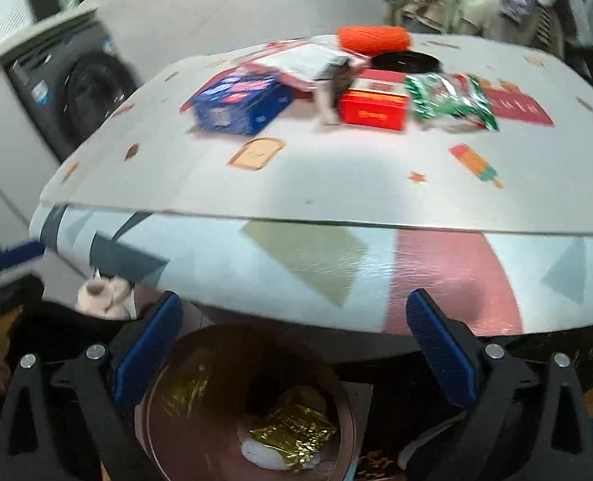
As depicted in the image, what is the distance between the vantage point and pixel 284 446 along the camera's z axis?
1.225ft

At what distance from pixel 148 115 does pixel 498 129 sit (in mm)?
493

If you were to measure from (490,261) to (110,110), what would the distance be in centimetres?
142.7

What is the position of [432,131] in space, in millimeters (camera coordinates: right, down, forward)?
(121, -94, 211)

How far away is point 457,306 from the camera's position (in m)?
0.13

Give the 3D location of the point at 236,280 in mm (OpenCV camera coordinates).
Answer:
(-38, 26, 176)

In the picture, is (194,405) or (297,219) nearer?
(297,219)

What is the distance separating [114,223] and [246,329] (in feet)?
0.63

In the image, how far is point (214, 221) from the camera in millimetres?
204

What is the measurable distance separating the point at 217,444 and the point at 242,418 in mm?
74

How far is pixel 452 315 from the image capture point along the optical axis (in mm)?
133

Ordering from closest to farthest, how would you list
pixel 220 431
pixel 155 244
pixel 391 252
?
pixel 391 252 < pixel 155 244 < pixel 220 431

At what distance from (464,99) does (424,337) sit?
21.8cm

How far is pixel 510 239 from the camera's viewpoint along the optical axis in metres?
0.14

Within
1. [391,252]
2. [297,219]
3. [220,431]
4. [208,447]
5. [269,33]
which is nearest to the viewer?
[391,252]

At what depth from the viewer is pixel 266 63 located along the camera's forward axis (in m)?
0.27

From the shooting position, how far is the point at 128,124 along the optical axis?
1.275 ft

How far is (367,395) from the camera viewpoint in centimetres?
45.6

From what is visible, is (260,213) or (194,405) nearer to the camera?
(260,213)

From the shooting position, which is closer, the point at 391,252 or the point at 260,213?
the point at 391,252

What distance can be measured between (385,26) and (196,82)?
355 millimetres

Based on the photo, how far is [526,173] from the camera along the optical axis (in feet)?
0.53

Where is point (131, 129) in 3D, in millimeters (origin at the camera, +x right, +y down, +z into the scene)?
(-273, -176, 372)
